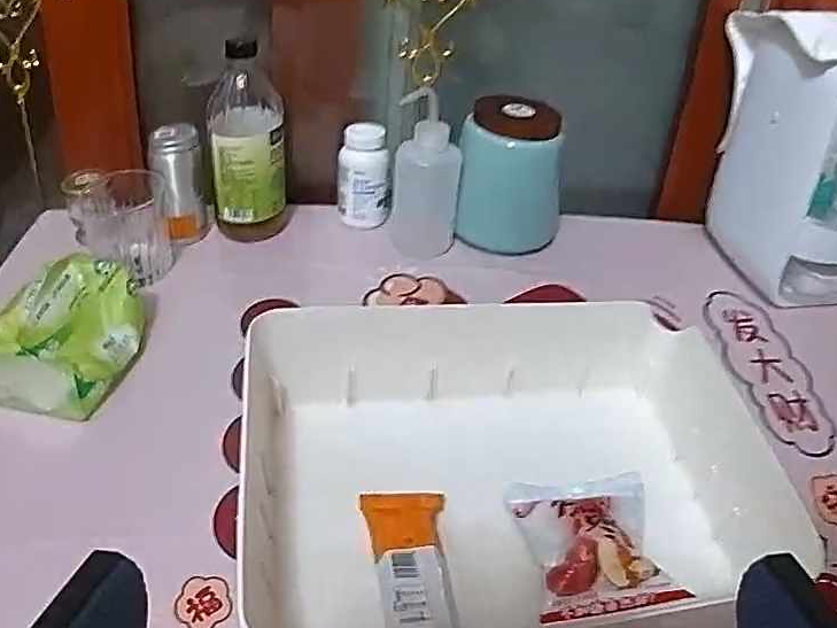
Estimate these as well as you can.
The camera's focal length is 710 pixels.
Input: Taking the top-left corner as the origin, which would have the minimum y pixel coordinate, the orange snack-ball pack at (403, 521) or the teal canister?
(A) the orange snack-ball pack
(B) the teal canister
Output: B
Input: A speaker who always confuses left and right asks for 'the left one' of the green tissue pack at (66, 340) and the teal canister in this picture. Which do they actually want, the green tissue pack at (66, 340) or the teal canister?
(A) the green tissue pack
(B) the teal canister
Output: B
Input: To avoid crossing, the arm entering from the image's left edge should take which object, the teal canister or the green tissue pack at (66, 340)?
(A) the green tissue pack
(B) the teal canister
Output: A
